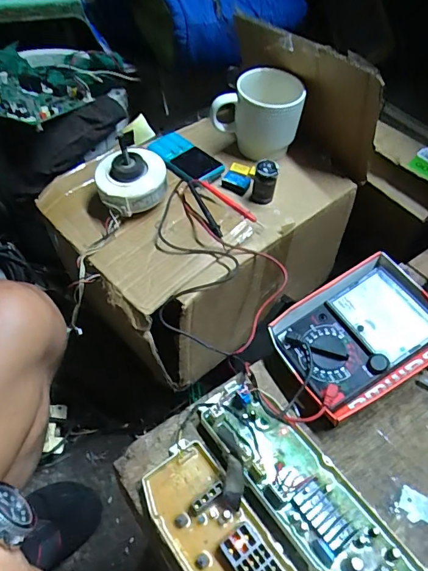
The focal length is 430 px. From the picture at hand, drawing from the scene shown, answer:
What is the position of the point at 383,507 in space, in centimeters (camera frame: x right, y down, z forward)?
(15.9, 20.8, 40.7)

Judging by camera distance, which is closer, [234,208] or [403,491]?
[403,491]

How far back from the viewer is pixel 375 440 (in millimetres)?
448

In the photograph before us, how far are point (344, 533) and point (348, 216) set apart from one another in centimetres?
43.7

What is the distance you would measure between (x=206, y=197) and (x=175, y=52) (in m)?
0.284

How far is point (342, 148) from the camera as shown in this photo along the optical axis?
0.610 meters

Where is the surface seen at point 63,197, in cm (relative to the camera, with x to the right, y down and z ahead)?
(-20.0, -11.7, 57.8)

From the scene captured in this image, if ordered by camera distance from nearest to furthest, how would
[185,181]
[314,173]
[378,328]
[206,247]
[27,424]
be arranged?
[27,424]
[378,328]
[206,247]
[185,181]
[314,173]

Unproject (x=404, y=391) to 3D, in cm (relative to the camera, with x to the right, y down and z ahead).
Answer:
(21.3, 11.9, 48.5)

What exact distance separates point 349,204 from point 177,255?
0.936 ft

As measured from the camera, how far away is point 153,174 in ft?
1.794

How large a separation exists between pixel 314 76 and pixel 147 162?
24.9cm

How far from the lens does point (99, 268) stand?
0.518 metres

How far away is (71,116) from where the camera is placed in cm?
68.0

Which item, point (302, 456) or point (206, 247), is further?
point (206, 247)

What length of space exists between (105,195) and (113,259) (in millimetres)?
79

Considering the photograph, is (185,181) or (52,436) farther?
(52,436)

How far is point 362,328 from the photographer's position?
0.457m

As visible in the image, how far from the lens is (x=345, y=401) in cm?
43.9

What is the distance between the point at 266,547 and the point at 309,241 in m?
0.399

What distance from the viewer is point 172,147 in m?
0.633

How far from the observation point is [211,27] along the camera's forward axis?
2.186 feet

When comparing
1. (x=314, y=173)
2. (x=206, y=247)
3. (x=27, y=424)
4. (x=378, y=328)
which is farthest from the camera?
(x=314, y=173)
